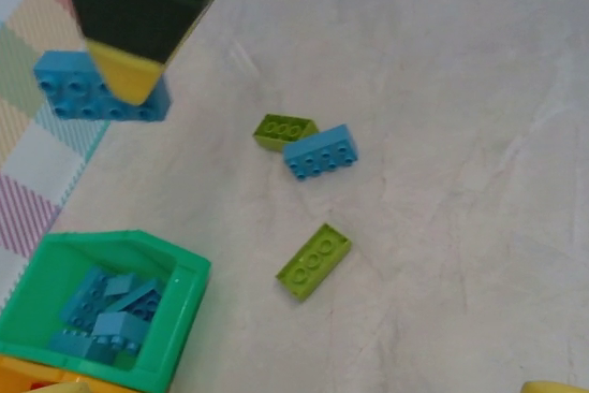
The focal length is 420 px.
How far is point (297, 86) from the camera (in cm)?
48.9
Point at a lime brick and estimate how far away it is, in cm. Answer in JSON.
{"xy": [315, 260], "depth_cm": 35.1}
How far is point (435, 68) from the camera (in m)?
0.407
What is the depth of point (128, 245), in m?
0.372
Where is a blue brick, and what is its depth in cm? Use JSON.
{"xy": [321, 150], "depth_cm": 38.1}
